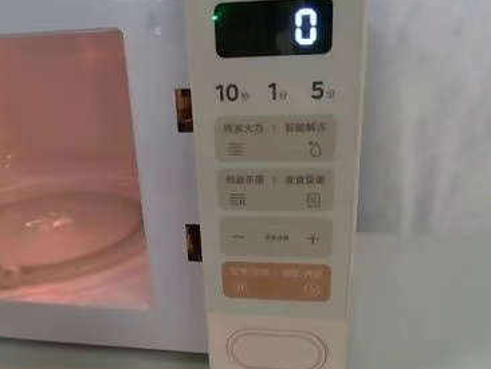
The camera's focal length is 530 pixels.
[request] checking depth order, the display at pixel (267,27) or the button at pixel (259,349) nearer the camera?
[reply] The display is closest.
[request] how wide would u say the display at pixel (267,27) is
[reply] Approximately 2.3 cm.
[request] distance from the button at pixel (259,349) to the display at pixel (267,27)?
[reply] 17.6 cm or so.
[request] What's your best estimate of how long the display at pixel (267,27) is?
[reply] I'd guess 5.1 cm.
